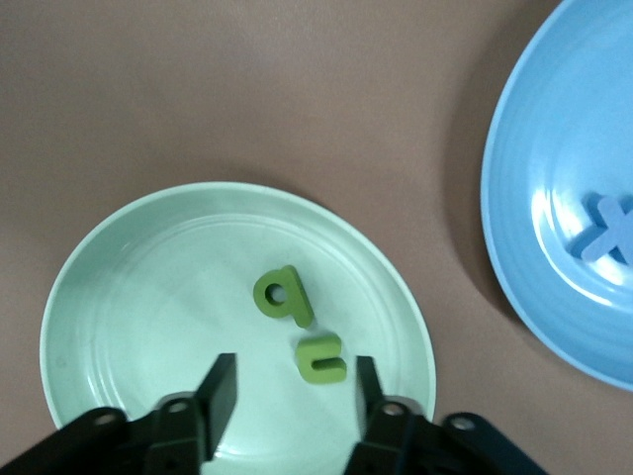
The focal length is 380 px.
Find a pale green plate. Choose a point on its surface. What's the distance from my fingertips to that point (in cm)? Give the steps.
Where the fingertips would meet: at (295, 386), depth ≈ 16.4 cm
Pale green plate: at (150, 299), depth ≈ 20.4 cm
Forward = object depth - fingertip depth = 20.4 - 16.4 = 4.0 cm
Right of the fingertips ≈ -8.0 cm
Down from the fingertips ≈ -3.1 cm
Total distance = √(forward² + right² + down²) = √(4.0² + (-8.0)² + (-3.1)²) = 9.5 cm
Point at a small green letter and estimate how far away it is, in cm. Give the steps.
Pixel: (284, 281)
Edge pixels: (260, 310), (304, 292)
Size in the image = √((304 - 260)² + (310 - 292)²) = 48 px
Actual size ≈ 2.5 cm
Distance = focal length × actual size / size in the image = 380 × 2.5 / 48 = 19.8 cm
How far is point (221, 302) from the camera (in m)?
0.20
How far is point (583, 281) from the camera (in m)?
0.18
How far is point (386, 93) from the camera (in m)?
0.18
